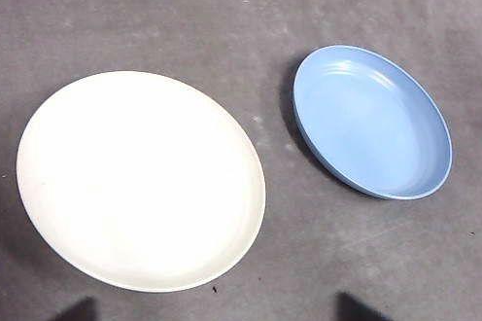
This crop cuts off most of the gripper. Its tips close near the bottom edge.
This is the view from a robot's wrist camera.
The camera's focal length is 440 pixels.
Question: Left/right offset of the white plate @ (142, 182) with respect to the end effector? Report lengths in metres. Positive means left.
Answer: +0.067

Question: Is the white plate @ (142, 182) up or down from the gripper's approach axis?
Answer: down

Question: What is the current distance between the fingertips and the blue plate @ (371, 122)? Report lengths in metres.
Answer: 0.440

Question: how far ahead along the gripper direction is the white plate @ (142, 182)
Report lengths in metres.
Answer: 0.257

